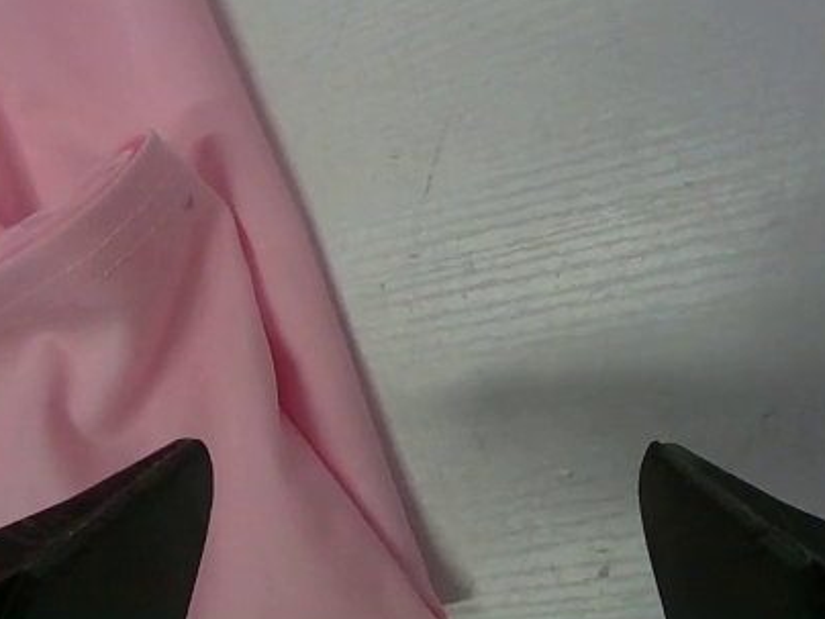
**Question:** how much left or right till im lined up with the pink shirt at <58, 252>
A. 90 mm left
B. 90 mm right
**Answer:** A

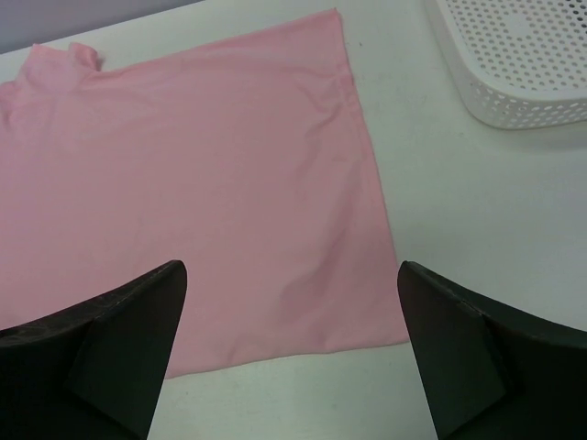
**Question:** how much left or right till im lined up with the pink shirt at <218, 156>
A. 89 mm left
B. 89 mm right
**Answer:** A

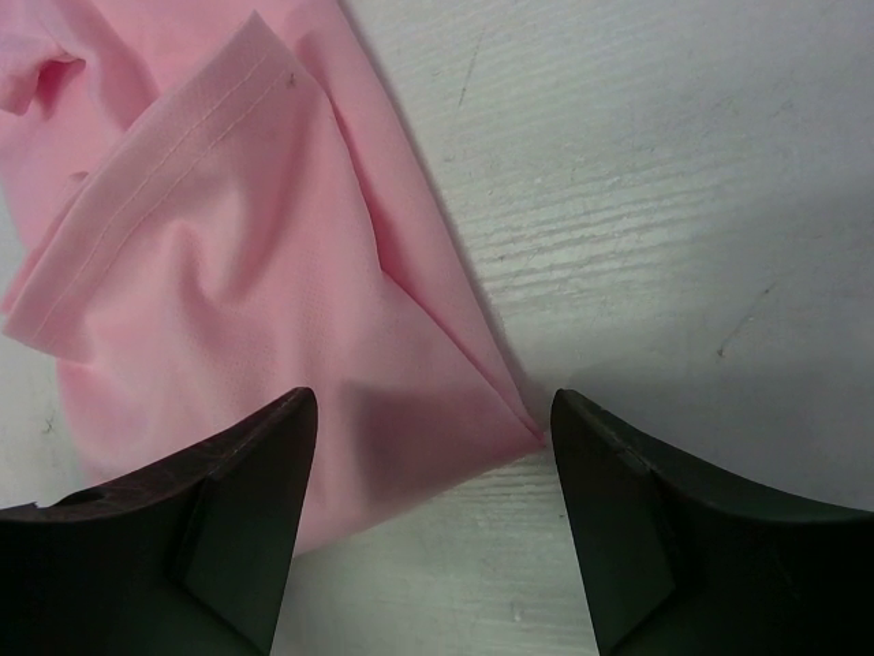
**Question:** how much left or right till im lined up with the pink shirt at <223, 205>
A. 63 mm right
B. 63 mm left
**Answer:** B

